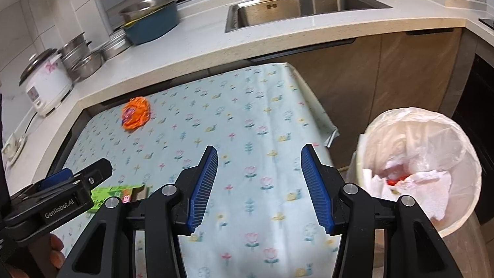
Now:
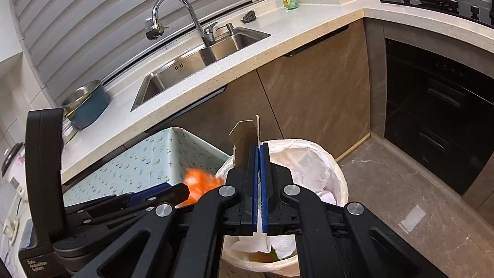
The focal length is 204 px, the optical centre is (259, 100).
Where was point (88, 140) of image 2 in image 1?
[148, 57]
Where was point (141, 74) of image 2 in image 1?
[222, 3]
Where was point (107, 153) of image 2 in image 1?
[182, 74]
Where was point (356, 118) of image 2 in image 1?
hidden
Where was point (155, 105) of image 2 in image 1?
[271, 32]
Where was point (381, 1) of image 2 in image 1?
[479, 19]
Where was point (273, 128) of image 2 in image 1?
[368, 98]
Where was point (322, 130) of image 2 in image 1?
hidden
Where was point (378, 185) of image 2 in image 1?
hidden
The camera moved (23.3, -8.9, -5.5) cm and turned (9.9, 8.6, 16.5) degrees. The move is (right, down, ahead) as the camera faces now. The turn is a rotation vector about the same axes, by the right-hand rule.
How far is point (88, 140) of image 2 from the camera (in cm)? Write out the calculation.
Match in image 1: (148, 57)
Lens distortion: too large to triangulate
Depth ≈ 57.6 cm
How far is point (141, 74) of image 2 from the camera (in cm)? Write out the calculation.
Match in image 1: (222, 3)
Lens distortion: too large to triangulate
Depth ≈ 97.7 cm
